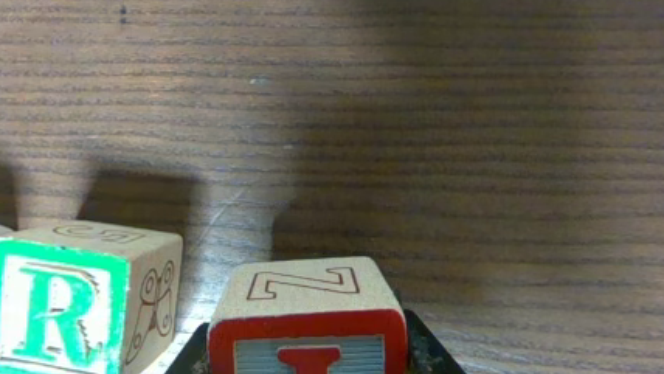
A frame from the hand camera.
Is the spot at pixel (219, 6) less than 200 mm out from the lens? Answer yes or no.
yes
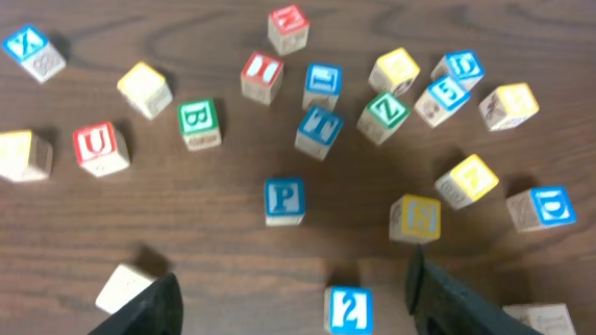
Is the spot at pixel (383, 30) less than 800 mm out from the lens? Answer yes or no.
yes
